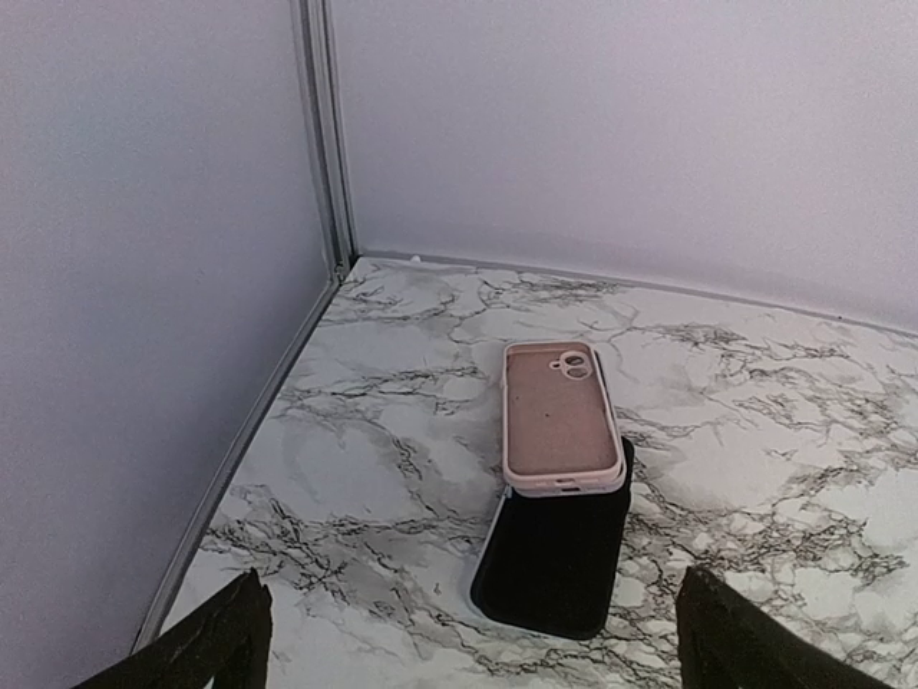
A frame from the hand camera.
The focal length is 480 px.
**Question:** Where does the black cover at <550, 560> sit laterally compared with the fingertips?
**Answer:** right: 48 mm

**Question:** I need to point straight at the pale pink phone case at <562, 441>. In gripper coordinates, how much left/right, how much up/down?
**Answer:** right: 62 mm and down: 98 mm

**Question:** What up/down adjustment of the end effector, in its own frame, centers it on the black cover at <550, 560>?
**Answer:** down: 139 mm

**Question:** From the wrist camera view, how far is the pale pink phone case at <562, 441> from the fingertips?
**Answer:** approx. 234 mm

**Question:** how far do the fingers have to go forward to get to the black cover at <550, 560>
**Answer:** approx. 133 mm

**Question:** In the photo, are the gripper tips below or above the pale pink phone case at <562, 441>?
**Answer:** below

